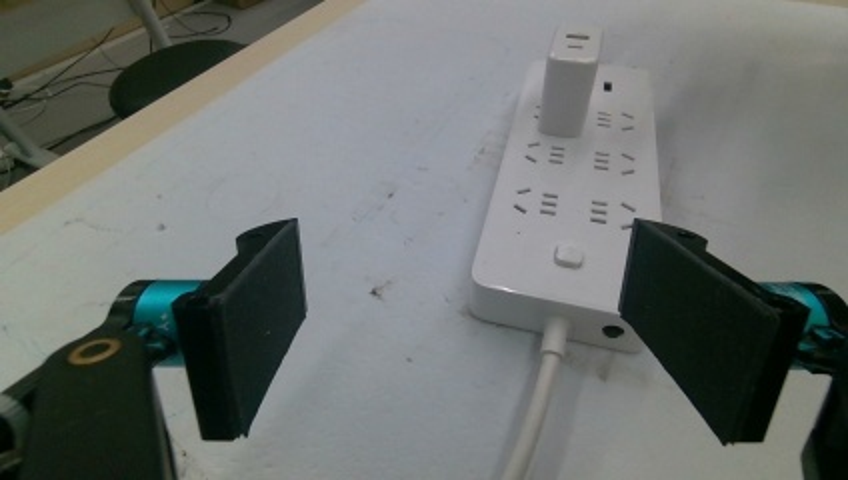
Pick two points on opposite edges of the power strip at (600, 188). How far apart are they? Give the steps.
Real span: about 8.5 cm
Edges: (498, 174), (658, 197)
Span in pixels = sqrt((658 - 498)^2 + (197 - 174)^2) = 162 px
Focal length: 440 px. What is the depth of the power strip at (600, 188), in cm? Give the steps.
Depth = focal length * real span / span in pixels = 440 * 8.5 / 162 = 23.1 cm
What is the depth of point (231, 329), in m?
0.073
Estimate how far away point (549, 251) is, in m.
0.209
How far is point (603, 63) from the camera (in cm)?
38.3
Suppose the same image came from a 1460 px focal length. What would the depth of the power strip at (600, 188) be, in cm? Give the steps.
Depth = focal length * real span / span in pixels = 1460 * 8.5 / 162 = 76.6 cm
